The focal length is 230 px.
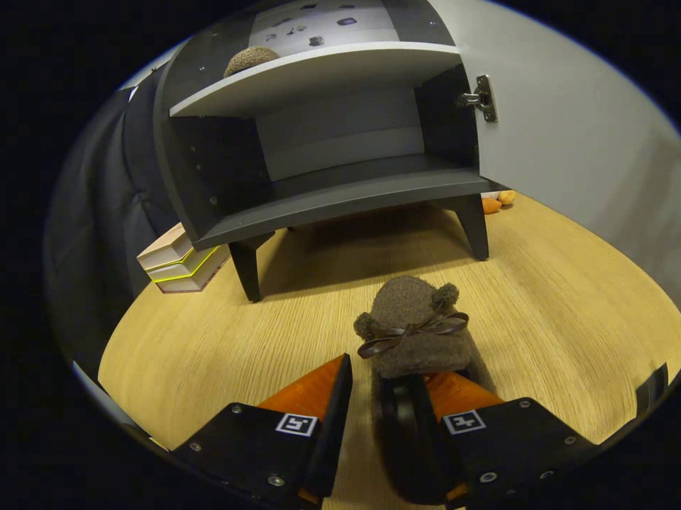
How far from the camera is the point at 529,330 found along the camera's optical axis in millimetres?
146

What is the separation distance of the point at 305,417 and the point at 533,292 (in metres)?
0.245

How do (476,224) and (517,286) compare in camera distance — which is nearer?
(517,286)

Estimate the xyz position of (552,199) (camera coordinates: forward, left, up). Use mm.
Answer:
(102, -138, 46)

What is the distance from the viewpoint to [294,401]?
0.088 meters

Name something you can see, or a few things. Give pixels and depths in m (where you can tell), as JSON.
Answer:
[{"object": "brown fuzzy shoe", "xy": [412, 319]}, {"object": "dark grey shoe cabinet", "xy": [342, 198], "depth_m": 0.213}]

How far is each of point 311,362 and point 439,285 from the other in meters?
0.159

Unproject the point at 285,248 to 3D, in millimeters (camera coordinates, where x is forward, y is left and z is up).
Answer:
(397, 96, 14)

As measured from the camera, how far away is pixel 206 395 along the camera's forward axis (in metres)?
0.174

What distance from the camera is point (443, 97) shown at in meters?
0.226

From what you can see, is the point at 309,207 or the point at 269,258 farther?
the point at 269,258

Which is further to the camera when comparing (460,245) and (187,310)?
(187,310)

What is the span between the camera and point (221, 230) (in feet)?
0.757

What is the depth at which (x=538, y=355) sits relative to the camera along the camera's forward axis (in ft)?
0.402

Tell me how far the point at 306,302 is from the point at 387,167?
23.6 centimetres

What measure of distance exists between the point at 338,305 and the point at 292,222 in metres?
0.111

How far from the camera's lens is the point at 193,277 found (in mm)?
352

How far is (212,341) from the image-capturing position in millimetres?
247
